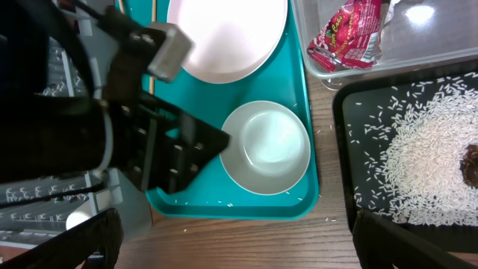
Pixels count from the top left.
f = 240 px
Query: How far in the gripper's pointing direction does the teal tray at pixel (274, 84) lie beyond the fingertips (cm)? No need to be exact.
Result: 26cm
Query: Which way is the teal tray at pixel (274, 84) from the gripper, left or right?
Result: right
